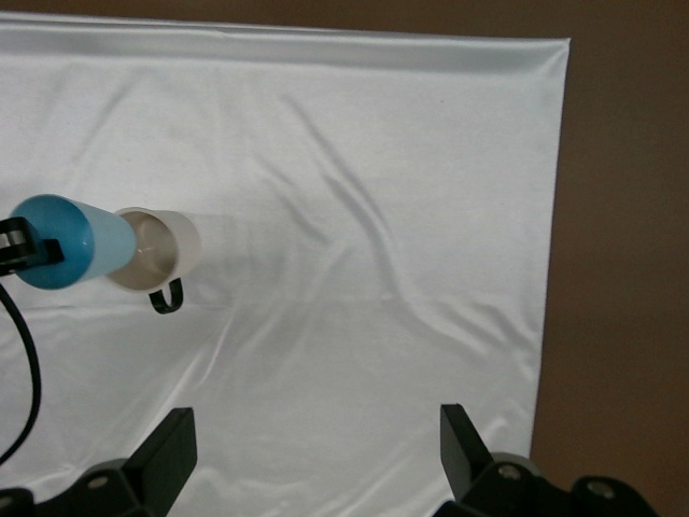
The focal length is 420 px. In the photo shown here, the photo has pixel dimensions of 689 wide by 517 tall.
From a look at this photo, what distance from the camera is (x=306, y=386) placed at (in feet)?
1.857

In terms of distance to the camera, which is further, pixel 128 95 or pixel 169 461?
pixel 128 95

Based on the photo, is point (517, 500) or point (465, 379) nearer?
point (517, 500)

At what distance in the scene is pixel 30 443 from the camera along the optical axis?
0.576 metres

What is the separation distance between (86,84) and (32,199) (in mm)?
301

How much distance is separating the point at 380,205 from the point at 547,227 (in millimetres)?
218

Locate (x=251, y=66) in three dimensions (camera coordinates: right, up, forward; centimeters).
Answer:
(-11.8, 24.0, 51.3)

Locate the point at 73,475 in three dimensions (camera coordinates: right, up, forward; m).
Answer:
(-0.386, -0.304, 0.583)

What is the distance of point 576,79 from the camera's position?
51.2 centimetres

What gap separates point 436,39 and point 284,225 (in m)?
0.297

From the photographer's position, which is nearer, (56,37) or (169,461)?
(169,461)

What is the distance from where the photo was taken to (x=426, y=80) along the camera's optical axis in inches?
20.23

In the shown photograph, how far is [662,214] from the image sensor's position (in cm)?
53.2

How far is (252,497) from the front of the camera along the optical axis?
588 mm

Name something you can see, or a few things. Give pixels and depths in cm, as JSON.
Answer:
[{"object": "cup", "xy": [65, 243], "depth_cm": 29.6}, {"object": "cloth", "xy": [377, 163], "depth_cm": 52.7}, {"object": "mug", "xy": [163, 250], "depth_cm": 52.6}]

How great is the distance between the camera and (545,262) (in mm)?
541

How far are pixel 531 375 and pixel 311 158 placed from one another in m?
0.410

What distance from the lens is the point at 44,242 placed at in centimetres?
29.0
